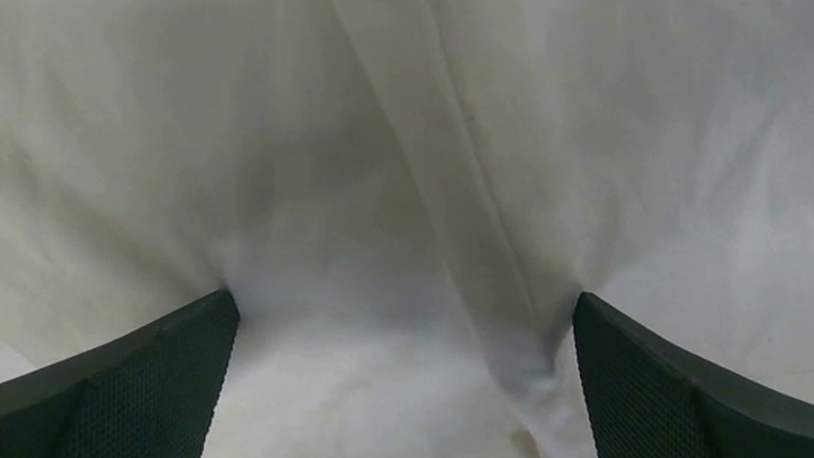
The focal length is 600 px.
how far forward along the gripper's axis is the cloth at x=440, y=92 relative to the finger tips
1.7 centimetres
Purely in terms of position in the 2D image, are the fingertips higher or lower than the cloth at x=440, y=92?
lower
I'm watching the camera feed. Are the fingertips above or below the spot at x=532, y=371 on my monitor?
above
